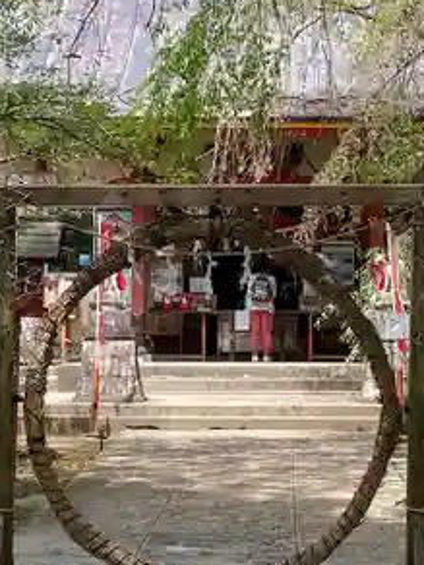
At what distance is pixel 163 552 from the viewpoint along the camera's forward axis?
9.41m

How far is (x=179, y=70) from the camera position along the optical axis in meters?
11.3

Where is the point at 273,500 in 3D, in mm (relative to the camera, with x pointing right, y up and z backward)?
(568, -1993, -11820)

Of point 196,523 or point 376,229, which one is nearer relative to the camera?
point 196,523

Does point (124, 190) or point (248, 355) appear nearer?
point (124, 190)

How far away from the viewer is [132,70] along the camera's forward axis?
21.6 m

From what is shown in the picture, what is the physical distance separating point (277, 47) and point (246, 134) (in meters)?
2.81

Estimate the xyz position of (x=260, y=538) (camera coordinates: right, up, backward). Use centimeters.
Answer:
(37, -198, -997)

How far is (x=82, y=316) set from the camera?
67.4 ft

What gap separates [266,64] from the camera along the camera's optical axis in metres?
11.9

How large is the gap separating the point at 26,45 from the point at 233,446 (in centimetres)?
606

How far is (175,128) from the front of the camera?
38.5 feet

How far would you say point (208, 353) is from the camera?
22662 mm

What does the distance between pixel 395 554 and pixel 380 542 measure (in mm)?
480

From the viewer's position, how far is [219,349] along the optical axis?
2210 centimetres

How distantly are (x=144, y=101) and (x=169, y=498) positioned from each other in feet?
12.2

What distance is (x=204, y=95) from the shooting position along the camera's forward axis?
11776 mm

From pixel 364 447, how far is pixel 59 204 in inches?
346

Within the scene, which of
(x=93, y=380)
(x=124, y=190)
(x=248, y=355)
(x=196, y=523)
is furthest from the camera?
(x=248, y=355)

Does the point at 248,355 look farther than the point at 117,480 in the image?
Yes

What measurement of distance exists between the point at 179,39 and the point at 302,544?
4571mm

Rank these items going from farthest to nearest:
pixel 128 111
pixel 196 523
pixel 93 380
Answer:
pixel 93 380, pixel 128 111, pixel 196 523

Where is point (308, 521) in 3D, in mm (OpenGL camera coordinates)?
(805, -1985, -10723)
